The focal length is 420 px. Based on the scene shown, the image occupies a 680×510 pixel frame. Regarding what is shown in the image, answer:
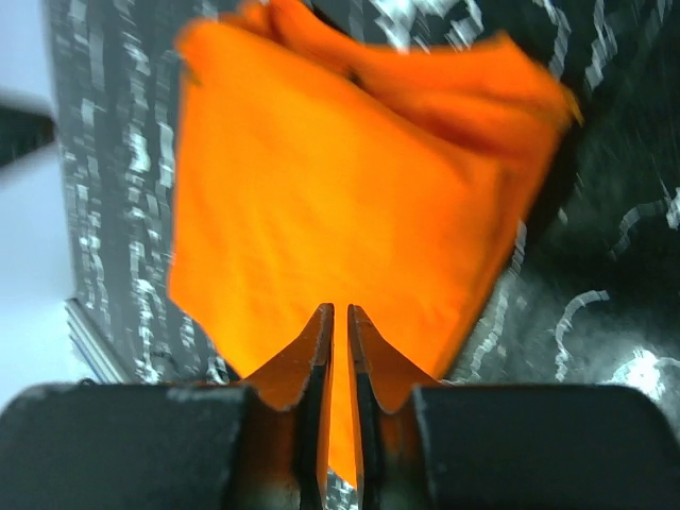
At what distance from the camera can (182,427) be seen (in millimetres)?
34

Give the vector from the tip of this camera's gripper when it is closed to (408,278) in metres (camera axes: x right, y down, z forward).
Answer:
(0.029, -0.011, 0.026)

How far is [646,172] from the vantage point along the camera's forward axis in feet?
0.43

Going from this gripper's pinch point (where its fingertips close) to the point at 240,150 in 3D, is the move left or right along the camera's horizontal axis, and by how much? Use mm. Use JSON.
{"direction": "left", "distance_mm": 54}

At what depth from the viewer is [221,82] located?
8.62 inches

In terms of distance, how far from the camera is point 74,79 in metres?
0.45

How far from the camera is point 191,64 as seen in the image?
23.5 cm

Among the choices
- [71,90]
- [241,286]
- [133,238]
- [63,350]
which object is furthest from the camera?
[63,350]

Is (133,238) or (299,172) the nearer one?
(299,172)

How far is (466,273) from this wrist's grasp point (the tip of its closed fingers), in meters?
0.05

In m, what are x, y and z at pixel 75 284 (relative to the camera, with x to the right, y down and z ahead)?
(-0.407, 0.037, 0.625)

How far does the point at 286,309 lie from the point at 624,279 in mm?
156

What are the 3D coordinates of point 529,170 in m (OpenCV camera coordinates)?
(0.065, -0.031, 0.146)

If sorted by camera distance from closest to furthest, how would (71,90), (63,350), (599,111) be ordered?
(599,111) → (71,90) → (63,350)

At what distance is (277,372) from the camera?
0.284 feet

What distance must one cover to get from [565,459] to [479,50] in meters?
0.16

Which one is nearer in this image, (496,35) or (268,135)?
(496,35)

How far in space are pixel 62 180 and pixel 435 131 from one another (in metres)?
0.58

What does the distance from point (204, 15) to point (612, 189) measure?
10.22 inches

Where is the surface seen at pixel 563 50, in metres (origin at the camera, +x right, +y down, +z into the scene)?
(0.074, -0.070, 0.138)

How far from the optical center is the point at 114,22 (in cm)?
35.6

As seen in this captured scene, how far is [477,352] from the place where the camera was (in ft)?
0.61

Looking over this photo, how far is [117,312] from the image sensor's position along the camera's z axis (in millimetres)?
515

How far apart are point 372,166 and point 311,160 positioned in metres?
0.03

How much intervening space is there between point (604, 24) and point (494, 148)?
0.05 meters

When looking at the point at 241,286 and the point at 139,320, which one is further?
the point at 139,320

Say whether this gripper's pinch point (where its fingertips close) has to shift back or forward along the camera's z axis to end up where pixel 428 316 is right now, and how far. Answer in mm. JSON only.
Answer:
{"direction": "forward", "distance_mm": 27}
